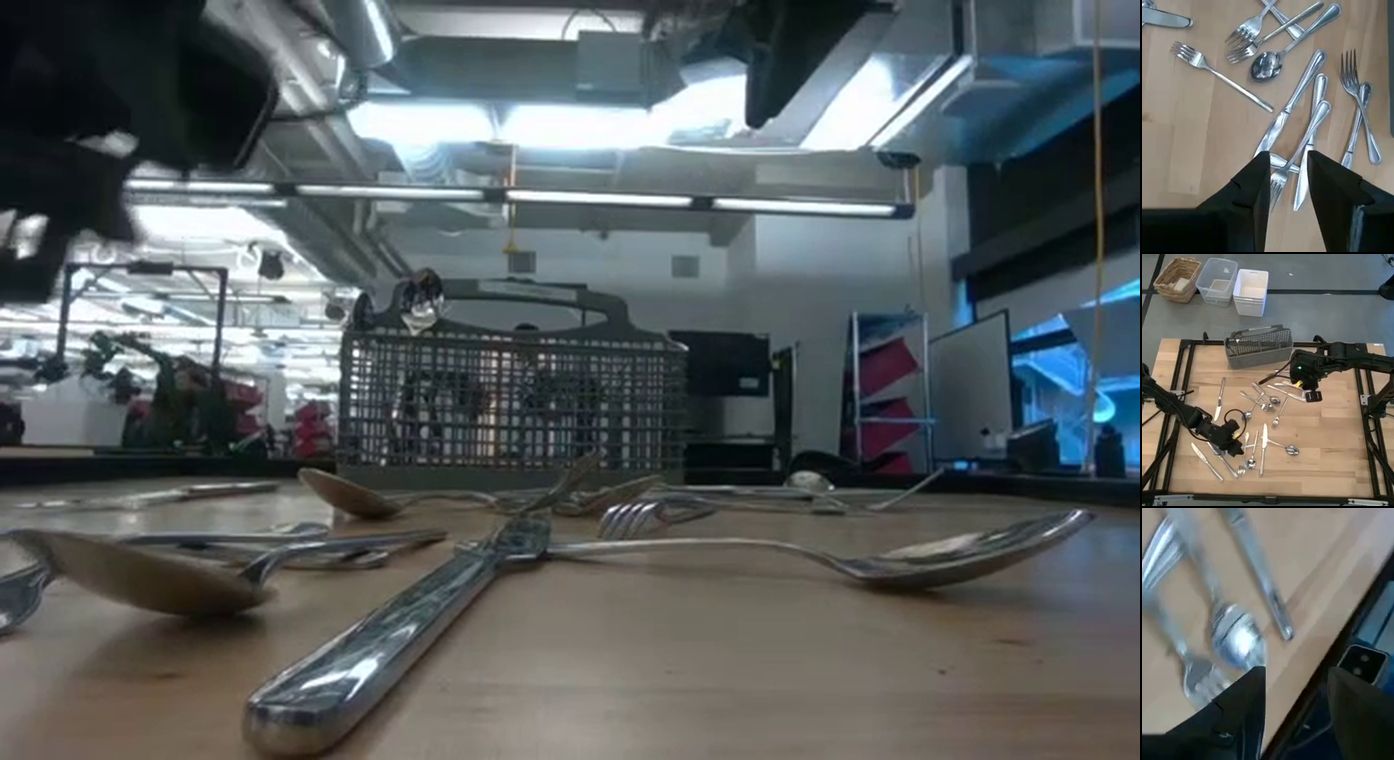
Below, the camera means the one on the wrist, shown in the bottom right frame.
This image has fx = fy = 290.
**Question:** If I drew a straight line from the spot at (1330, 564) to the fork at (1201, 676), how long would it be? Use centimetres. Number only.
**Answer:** 16.8

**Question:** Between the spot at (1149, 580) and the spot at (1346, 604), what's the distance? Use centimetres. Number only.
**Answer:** 22.4

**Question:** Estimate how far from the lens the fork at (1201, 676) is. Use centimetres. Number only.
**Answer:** 19.3

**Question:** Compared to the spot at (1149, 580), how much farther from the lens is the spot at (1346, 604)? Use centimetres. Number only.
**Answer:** 16.7

